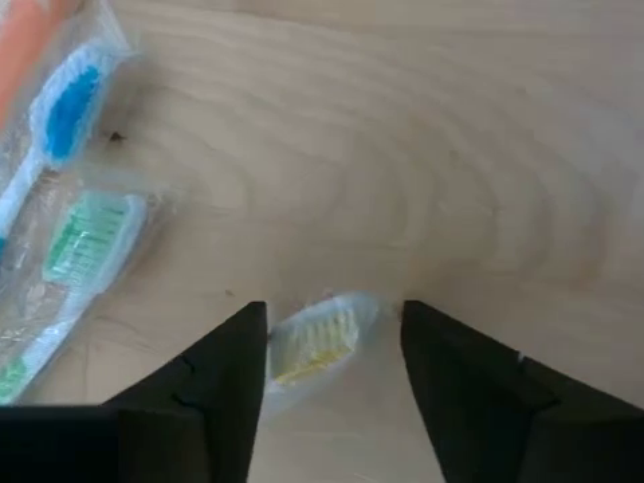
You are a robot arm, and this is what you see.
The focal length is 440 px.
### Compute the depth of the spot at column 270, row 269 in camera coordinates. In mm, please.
101 millimeters, roughly.

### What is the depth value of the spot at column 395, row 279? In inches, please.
It's 3.8 inches away.

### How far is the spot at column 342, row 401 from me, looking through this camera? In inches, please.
The spot at column 342, row 401 sits about 4.2 inches away.

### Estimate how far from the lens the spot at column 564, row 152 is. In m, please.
Somewhere near 0.088 meters.

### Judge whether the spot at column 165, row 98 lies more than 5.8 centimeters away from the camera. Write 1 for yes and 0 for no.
1

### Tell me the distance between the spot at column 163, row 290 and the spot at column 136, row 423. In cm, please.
Approximately 6.9 centimeters.

